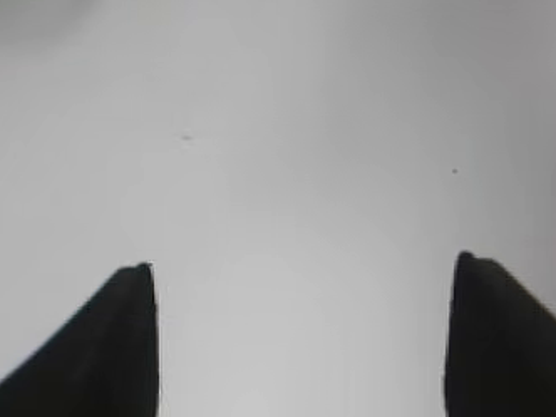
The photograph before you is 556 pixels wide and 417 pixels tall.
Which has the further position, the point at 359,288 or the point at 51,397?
the point at 359,288

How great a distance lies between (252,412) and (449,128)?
5.75 inches

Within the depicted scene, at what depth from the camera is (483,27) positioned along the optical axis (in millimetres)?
345

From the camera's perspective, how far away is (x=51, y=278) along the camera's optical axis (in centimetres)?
36.1

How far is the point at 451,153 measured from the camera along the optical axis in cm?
34.7

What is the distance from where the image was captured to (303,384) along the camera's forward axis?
351mm

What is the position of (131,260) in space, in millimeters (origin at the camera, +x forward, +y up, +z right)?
(359, -22, -63)

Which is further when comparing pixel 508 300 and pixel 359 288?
pixel 359 288

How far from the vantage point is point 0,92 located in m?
0.36

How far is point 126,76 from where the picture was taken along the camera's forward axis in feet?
1.18

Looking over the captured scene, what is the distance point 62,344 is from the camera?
0.09 m

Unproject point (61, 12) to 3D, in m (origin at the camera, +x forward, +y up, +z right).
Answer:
(0.362, 0.087, -0.096)

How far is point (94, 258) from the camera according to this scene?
360mm

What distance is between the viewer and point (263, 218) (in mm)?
354

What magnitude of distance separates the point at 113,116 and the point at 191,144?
3.7 cm

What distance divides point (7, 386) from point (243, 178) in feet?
0.89

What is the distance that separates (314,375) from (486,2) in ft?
0.57

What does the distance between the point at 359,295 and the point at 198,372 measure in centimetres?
7.5

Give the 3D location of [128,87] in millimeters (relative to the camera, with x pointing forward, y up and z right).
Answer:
(359, 53, -66)

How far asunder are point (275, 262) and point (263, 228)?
1.5cm
